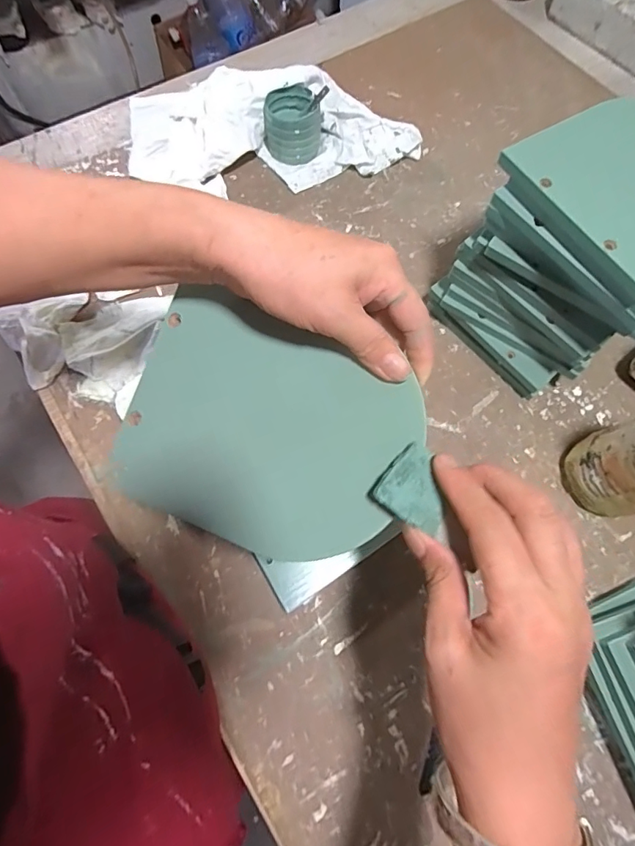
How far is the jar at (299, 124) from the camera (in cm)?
56.8
